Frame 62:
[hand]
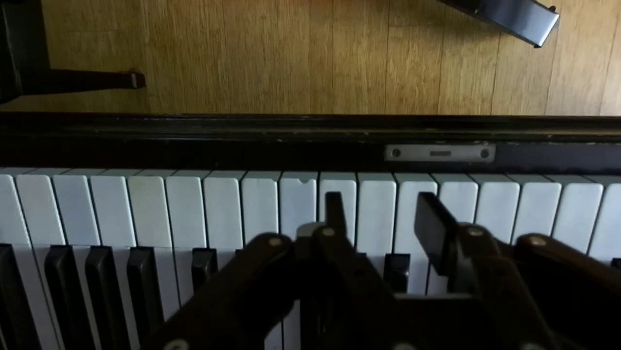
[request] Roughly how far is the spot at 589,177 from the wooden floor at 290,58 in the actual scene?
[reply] 78.2 cm
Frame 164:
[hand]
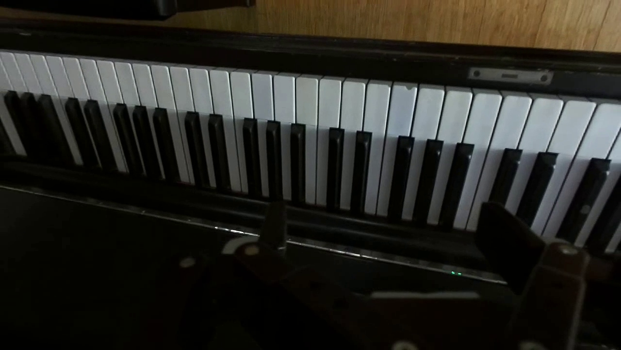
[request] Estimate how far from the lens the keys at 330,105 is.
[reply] 35.0 cm
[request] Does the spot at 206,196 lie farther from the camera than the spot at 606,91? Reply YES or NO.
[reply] YES
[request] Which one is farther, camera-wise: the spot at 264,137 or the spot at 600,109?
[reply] the spot at 264,137
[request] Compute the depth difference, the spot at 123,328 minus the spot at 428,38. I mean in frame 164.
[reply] -63.9 cm
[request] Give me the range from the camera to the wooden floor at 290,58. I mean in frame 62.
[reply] 90.5 cm
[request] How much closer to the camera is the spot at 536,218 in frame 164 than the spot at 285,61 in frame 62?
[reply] 55.8 cm
